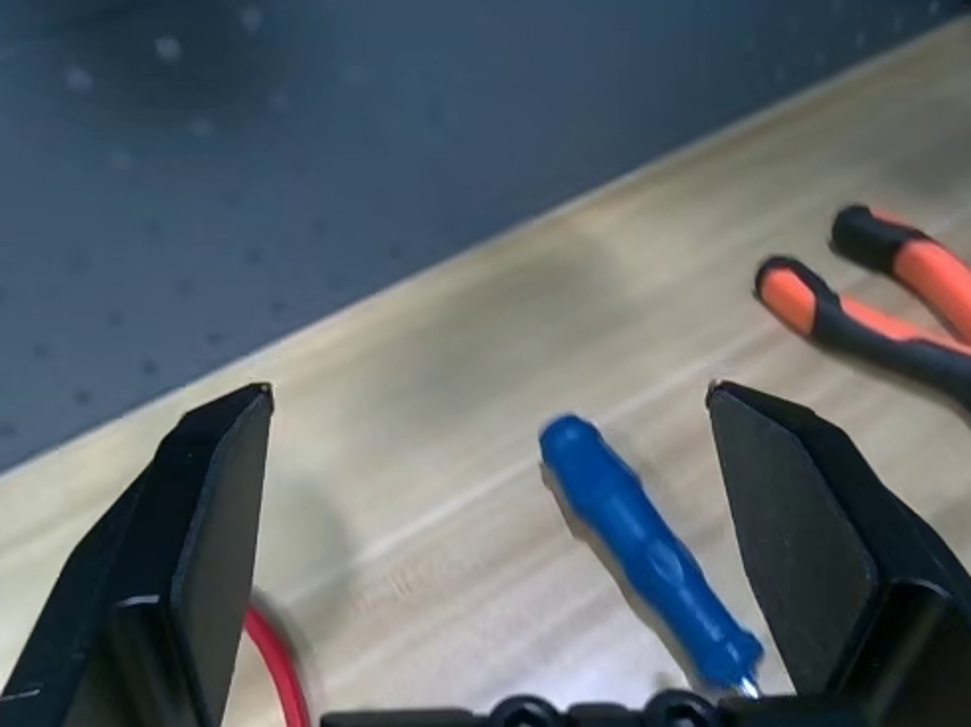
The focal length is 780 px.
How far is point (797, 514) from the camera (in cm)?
10.0
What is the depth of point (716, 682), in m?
0.198
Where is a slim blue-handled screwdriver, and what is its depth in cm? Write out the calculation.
Position in the image: (604, 490)
Edge pixels: (630, 578), (678, 541)
Span in the image = √((678 - 630)² + (578 - 541)²) = 61 px
Actual span ≈ 1.7 cm
Depth = focal length × actual span / span in the image = 780 × 1.7 / 61 = 21.7 cm
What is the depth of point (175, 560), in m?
0.082
